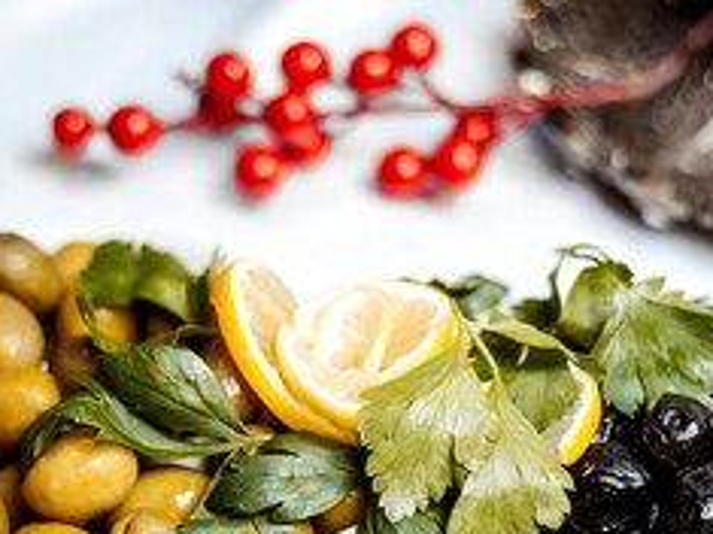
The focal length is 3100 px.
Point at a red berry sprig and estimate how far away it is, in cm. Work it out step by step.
Pixel: (368, 92)
Endpoints: (53, 135), (708, 43)
Apparent size = sqrt((708 - 53)^2 + (135 - 43)^2) = 661 px
Actual size: about 16.8 cm
Depth = focal length * actual size / apparent size = 3100 * 16.8 / 661 = 78.8 cm
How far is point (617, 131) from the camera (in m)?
0.780
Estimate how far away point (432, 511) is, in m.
0.643
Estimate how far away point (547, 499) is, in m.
0.633
